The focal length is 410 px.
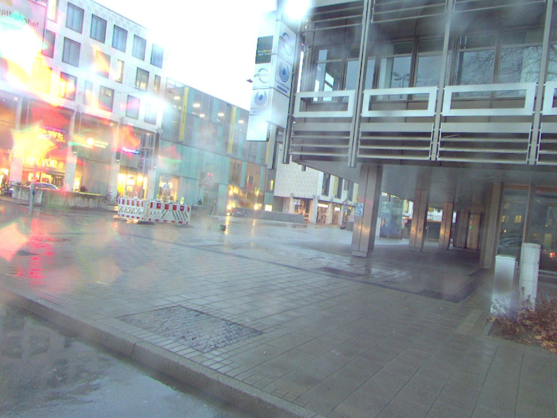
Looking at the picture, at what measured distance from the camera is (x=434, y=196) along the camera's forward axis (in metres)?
23.1

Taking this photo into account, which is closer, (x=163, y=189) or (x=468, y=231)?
(x=163, y=189)

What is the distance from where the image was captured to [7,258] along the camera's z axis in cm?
813

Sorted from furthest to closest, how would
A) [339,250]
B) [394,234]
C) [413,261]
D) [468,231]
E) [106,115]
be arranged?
[106,115] > [394,234] > [468,231] > [339,250] > [413,261]

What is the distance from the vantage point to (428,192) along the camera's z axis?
2006cm

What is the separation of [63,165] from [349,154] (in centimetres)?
4782

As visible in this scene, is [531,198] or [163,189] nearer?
[531,198]

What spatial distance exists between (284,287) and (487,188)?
12407 millimetres

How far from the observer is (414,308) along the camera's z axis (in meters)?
6.87

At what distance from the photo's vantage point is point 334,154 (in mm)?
13205

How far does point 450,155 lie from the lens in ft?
39.8

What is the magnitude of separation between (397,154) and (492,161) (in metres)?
3.17

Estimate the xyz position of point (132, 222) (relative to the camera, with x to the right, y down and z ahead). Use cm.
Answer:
(-686, 65, 2014)

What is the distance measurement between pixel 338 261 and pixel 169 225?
1072 cm

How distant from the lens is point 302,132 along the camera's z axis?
48.9 ft

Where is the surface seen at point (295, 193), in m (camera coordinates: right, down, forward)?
(3.37, -2.73, 77.61)

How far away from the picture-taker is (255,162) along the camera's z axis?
75538mm

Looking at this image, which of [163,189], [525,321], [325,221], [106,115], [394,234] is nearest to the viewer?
[525,321]

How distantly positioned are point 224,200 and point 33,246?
6048 cm

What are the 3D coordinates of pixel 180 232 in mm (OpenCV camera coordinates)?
(-4794, 1112, 20758)

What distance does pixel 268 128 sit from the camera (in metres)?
16.7

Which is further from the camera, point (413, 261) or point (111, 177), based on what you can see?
point (111, 177)

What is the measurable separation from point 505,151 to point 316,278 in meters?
6.00
